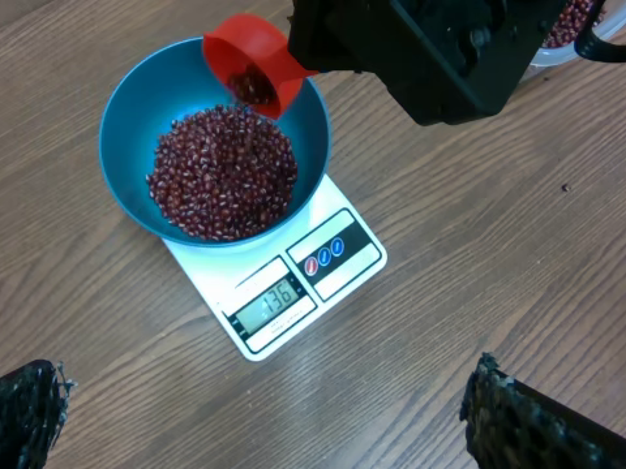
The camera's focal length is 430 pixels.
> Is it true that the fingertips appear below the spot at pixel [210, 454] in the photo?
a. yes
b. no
b
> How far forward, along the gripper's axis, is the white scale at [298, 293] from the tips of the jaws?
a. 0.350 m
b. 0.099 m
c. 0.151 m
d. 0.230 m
d
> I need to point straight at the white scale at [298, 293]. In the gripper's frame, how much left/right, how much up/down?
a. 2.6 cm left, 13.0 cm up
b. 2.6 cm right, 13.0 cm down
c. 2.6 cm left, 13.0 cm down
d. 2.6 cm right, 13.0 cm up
b
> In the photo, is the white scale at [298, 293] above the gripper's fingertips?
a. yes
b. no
a
